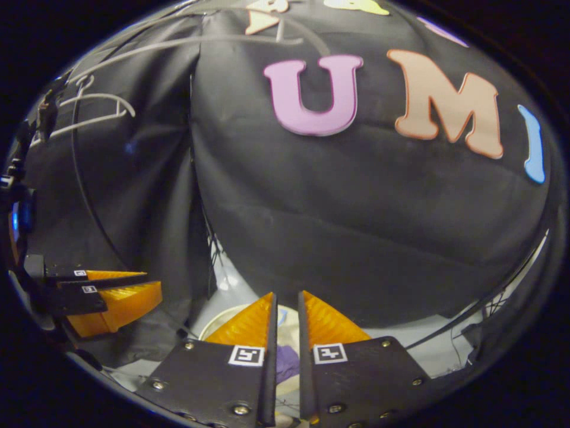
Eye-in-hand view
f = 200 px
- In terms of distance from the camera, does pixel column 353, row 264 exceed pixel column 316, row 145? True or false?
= True
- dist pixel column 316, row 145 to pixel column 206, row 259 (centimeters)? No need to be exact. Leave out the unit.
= 79
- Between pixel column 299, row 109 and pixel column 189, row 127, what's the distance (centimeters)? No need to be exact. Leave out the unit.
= 48
